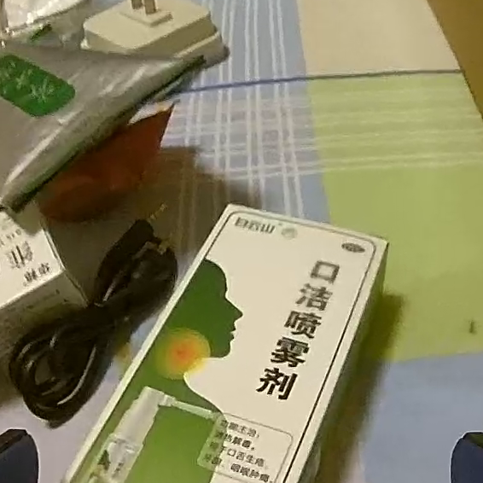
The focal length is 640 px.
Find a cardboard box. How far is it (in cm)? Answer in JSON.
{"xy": [191, 477], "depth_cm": 15.4}
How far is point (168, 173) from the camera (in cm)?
26.7
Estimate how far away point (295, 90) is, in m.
0.297
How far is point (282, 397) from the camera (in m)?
0.166
